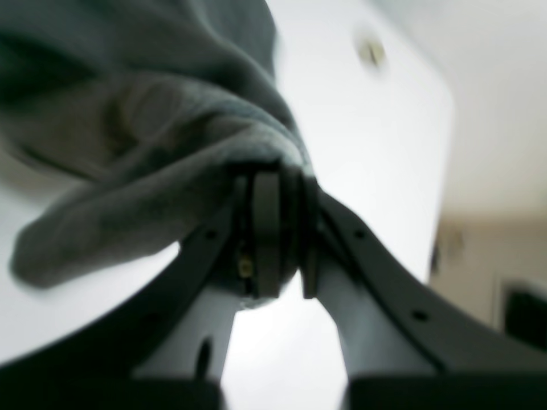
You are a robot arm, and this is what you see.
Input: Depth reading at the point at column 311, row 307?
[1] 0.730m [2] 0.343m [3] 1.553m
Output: 2
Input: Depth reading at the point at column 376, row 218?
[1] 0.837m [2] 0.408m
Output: 2
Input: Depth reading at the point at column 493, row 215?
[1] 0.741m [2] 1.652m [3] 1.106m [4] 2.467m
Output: 3
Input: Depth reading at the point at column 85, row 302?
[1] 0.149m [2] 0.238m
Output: 2
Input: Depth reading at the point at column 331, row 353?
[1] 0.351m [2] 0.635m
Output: 1
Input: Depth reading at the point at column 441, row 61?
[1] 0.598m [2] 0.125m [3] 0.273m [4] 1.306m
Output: 1
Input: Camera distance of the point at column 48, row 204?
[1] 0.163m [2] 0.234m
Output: 2
